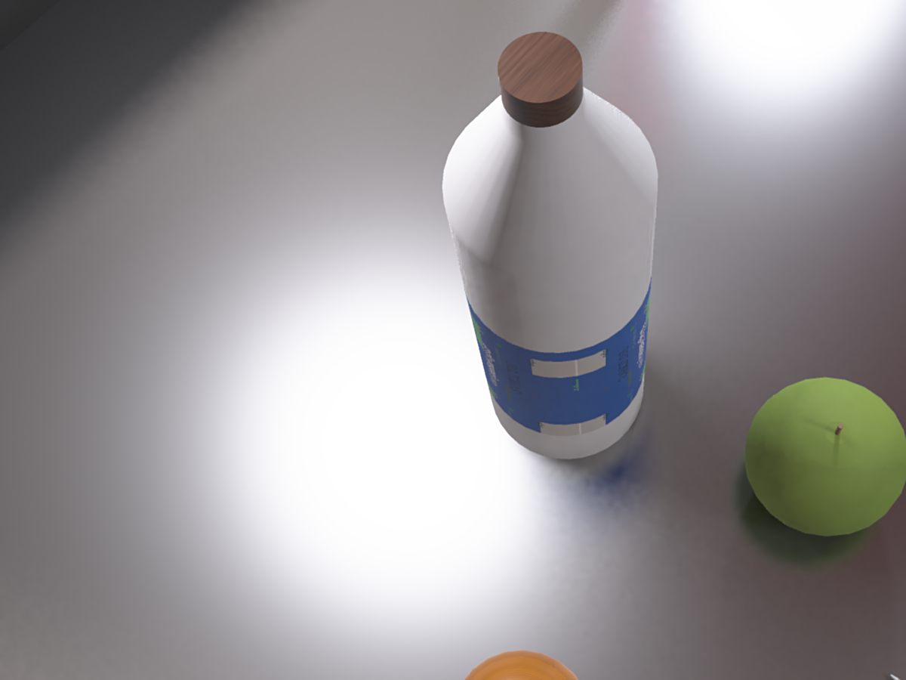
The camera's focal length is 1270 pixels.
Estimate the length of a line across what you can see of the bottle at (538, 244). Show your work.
Real span ≈ 8.6 cm
Edge pixels: (452, 238), (652, 252)
Apparent span = √((652 - 452)² + (252 - 238)²) = 200 px
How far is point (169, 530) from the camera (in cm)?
72.2
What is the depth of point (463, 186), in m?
0.502
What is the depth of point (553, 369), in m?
0.590
